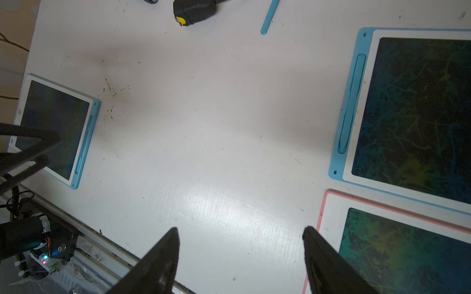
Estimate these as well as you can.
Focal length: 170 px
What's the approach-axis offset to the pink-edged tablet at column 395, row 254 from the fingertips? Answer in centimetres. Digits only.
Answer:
6.1
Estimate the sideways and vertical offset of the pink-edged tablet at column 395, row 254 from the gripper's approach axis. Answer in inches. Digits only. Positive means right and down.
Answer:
[7.4, 4.3]
